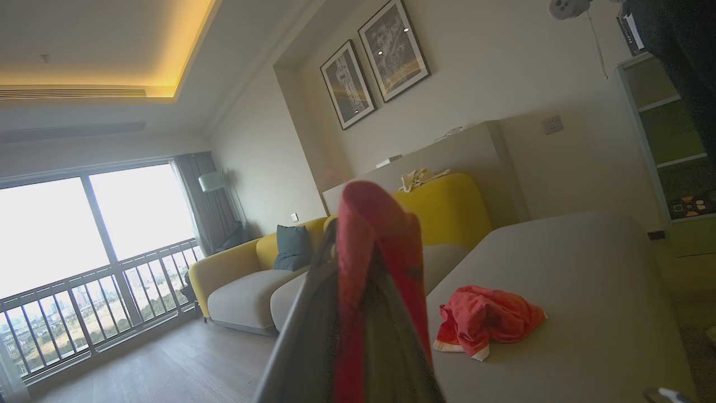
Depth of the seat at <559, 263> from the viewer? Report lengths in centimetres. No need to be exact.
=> 71
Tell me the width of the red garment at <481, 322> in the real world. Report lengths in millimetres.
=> 128
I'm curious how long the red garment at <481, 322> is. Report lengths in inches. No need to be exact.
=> 7
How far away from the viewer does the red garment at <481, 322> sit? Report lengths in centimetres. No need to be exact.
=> 51
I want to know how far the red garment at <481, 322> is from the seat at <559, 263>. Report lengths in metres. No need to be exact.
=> 0.37
